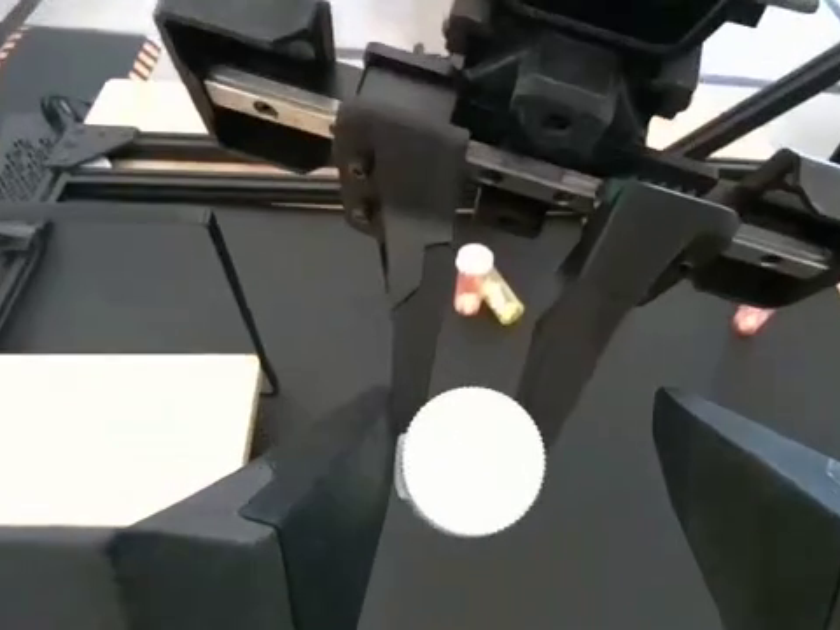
the white cap at (469, 459) gripper-relative location ... 1.1 centimetres to the left / 0.5 centimetres down / 0.5 centimetres back
